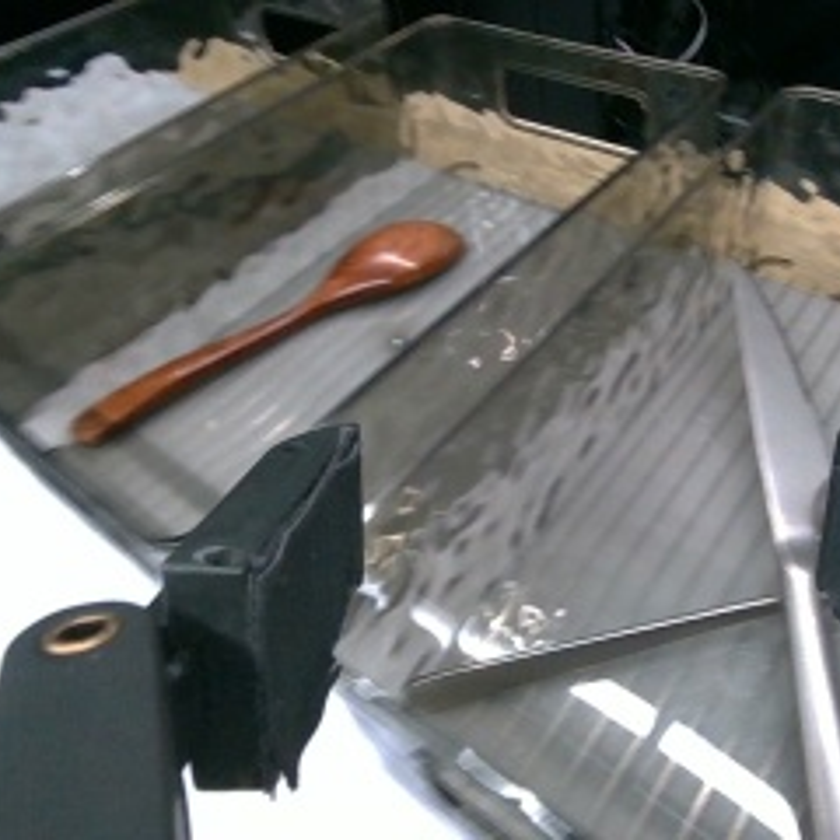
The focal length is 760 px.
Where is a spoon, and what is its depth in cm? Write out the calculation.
Location: (407, 253)
Edges: (82, 413), (449, 232)
Apparent span = √((449 - 82)² + (413 - 232)²) = 409 px
Physical span ≈ 16.7 cm
Distance = focal length · physical span / apparent span = 760 · 16.7 / 409 = 31.0 cm
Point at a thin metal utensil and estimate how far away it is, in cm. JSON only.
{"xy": [792, 456], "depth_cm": 24.6}
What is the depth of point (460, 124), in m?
0.38
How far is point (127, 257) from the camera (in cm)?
29.8
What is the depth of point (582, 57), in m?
0.32
